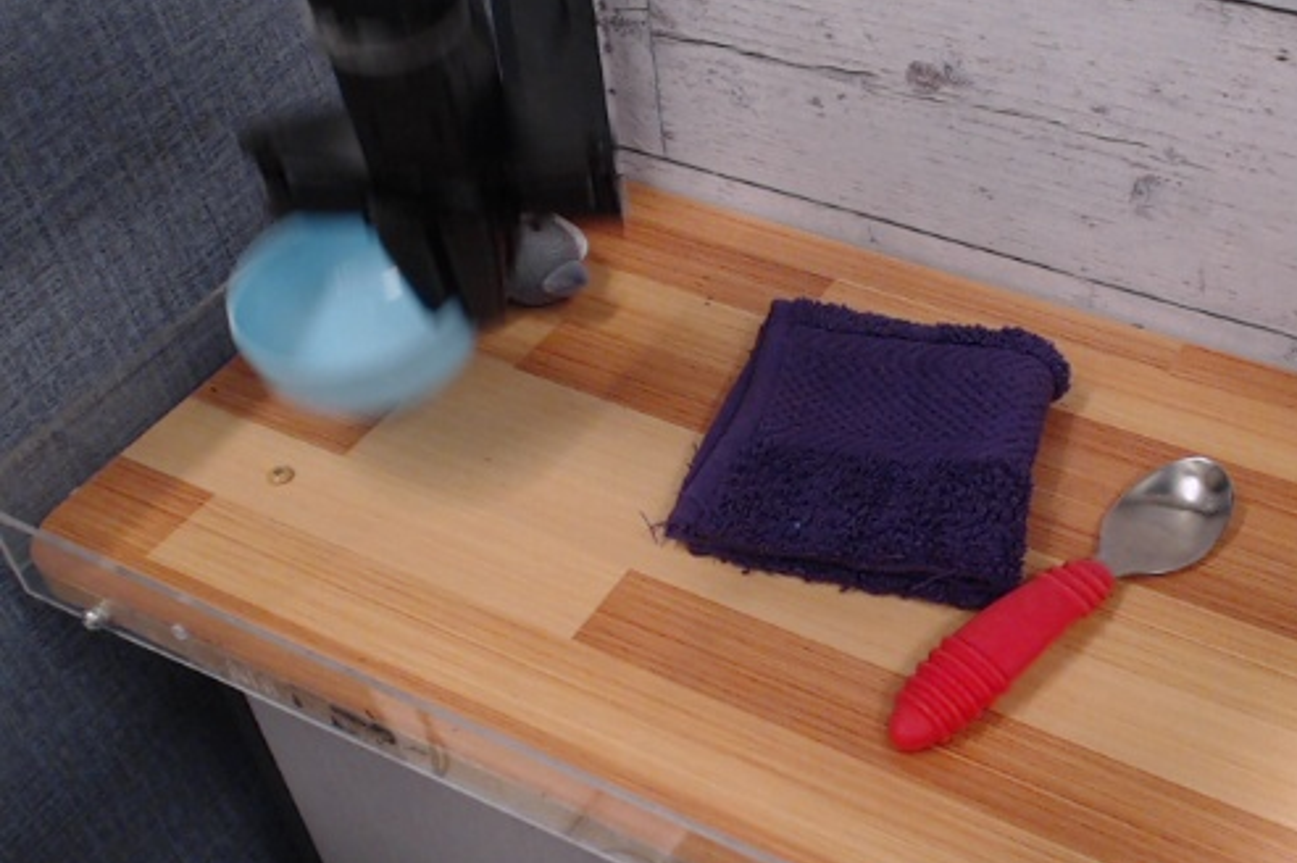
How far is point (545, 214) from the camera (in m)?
0.452
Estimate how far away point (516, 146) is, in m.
0.431
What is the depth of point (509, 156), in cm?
42.9
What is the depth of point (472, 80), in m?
0.426
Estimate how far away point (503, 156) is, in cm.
42.9
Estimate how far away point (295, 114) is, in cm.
43.8
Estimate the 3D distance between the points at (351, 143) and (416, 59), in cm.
5.3
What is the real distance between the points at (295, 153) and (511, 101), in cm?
5.9
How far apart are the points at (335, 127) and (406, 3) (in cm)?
6.6
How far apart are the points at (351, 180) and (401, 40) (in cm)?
7.2
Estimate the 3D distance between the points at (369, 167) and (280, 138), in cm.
2.7
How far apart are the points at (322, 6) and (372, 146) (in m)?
0.045
